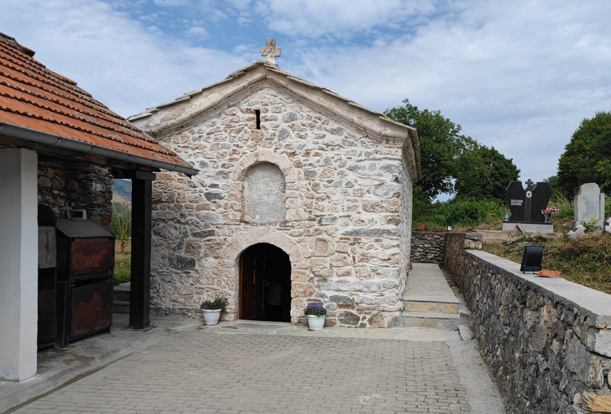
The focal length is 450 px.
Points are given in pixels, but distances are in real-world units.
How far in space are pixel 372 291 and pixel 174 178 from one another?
13.6ft

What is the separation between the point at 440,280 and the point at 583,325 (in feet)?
30.0

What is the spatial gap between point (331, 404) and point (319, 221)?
145 inches

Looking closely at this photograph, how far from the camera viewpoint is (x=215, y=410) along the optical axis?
442 cm

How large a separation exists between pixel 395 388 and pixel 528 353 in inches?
70.1

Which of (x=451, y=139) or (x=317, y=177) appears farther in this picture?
(x=451, y=139)

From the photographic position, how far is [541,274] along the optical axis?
165 inches

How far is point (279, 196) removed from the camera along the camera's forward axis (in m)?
8.16

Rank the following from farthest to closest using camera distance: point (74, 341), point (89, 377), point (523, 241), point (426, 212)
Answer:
1. point (426, 212)
2. point (523, 241)
3. point (74, 341)
4. point (89, 377)

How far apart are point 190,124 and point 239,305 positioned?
138 inches

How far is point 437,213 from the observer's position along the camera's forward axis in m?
26.8

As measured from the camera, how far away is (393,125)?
7543mm

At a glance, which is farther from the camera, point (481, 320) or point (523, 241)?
point (523, 241)

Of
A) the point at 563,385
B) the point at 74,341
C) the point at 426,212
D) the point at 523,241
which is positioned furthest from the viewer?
the point at 426,212

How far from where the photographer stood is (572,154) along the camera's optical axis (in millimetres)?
33375

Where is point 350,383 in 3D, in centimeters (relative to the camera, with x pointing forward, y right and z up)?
(520, 52, -202)

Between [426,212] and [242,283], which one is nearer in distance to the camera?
[242,283]

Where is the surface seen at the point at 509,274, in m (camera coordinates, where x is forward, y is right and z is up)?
(4.78, 2.15, -0.71)

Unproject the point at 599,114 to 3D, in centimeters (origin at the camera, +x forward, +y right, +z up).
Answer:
(3378, 2188, 687)

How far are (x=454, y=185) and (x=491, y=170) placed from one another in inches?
175

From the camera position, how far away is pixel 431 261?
19.1m

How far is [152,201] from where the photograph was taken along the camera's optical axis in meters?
8.57

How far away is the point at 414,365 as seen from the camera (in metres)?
5.90
